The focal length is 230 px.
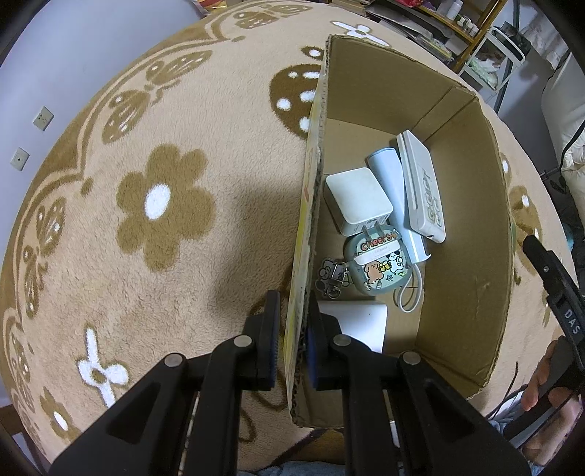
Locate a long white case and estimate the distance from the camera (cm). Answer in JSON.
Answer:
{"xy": [421, 187], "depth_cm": 16.7}

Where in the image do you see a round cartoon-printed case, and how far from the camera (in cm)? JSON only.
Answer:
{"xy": [380, 267], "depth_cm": 17.1}

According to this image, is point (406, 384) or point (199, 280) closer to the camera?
point (406, 384)

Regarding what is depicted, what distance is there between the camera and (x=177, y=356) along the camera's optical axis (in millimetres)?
67

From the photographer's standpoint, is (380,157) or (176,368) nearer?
(176,368)

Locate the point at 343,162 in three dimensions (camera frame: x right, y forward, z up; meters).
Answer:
(0.052, 0.205, 0.074)

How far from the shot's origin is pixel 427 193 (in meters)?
0.171

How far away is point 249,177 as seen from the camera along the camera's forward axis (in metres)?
0.196

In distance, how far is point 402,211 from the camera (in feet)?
0.583

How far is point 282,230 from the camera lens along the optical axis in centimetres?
19.1

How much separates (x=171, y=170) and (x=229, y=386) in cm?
20.3

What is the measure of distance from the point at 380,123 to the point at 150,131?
0.254 meters

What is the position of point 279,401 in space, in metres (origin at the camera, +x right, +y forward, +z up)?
(-0.010, 0.171, -0.151)

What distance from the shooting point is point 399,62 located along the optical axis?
117 millimetres

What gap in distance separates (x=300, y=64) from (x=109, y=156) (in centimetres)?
26.2

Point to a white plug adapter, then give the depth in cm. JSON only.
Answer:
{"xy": [358, 201], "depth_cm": 17.3}

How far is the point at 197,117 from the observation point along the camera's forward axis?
0.670 feet

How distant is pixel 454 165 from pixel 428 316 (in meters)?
0.147

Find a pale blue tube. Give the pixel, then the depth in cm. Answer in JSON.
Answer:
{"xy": [395, 190], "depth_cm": 18.0}

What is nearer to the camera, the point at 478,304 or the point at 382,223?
the point at 478,304

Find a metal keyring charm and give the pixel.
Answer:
(333,275)

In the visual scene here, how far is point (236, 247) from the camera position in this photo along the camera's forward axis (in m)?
0.186
